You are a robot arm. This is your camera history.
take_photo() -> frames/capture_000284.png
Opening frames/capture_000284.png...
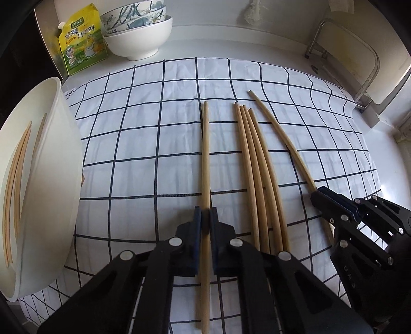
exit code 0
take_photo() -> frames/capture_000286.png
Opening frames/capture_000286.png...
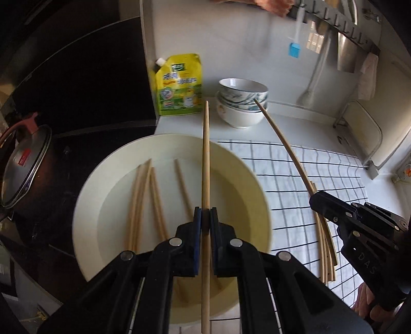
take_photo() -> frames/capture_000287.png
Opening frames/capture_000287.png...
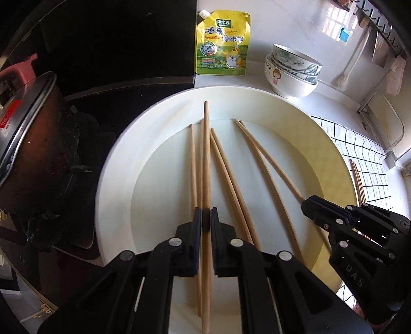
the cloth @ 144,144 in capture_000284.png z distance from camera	6.0 inches
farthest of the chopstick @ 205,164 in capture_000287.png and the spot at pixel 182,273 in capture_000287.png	the chopstick @ 205,164 in capture_000287.png
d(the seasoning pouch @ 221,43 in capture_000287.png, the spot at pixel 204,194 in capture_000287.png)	13.2 inches
